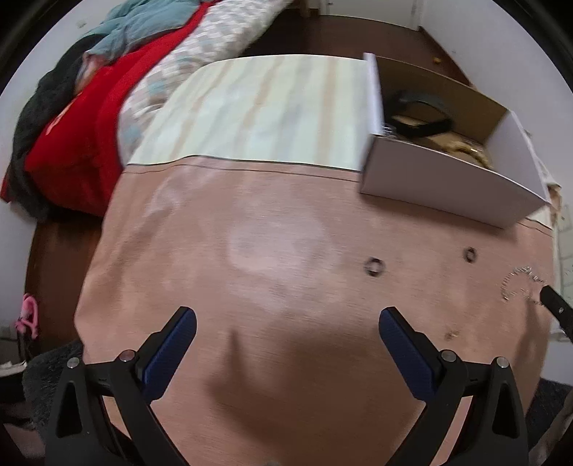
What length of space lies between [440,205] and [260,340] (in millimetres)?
179

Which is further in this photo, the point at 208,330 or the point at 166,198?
the point at 166,198

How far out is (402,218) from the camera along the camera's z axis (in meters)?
0.16

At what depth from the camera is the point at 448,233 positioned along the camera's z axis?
0.15m

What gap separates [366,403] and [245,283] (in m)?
0.13

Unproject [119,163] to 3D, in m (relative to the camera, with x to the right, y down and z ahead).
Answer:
(-0.250, -0.108, 0.255)

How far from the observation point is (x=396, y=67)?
0.478ft

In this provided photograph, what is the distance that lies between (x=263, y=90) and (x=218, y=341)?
0.879ft

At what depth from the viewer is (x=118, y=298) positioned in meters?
0.16

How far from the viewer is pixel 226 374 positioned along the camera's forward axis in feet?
0.45

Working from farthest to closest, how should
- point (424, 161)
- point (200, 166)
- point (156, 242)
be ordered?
1. point (200, 166)
2. point (156, 242)
3. point (424, 161)

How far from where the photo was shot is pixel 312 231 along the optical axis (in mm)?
168

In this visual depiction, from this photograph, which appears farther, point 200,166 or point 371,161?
point 200,166

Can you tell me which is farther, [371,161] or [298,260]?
[298,260]

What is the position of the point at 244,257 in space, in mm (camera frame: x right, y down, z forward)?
(-32, 18, 166)

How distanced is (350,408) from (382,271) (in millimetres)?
107

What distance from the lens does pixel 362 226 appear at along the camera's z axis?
6.49 inches

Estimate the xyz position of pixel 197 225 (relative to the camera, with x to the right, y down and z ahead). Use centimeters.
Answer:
(-7.6, -0.7, 17.9)

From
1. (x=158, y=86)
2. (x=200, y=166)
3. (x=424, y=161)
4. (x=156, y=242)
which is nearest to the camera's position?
(x=424, y=161)

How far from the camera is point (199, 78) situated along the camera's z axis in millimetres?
263

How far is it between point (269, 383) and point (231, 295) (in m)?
0.07

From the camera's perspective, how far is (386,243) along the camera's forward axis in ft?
0.52

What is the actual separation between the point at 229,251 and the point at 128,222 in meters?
0.12
